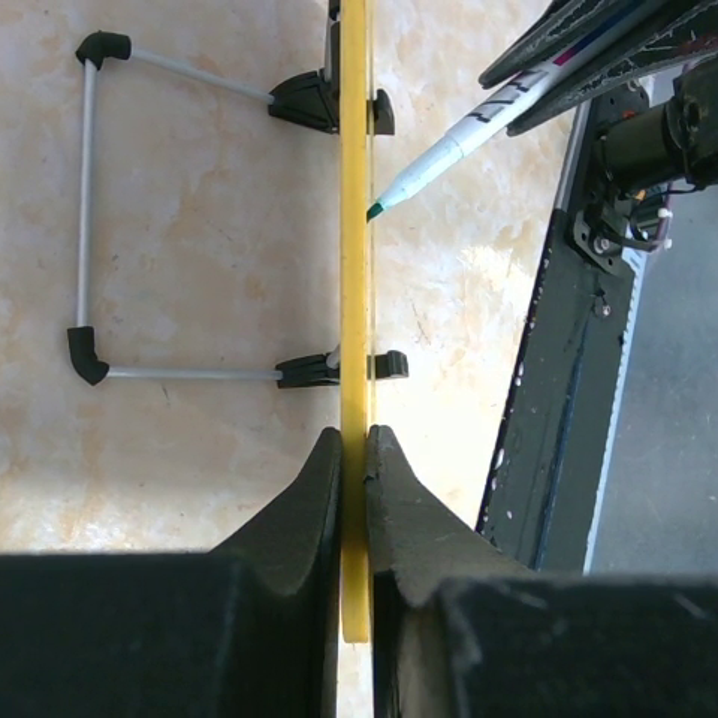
Question: If this camera image were flipped horizontally once, which side of the marker located at (x=534, y=81) would the yellow strip located at (x=349, y=262) be on: left or right?
Answer: right

Question: Suppose the image is mirrored so that its top and bottom trade places. Is the marker located at (x=534, y=81) then on the right or left side?
Answer: right

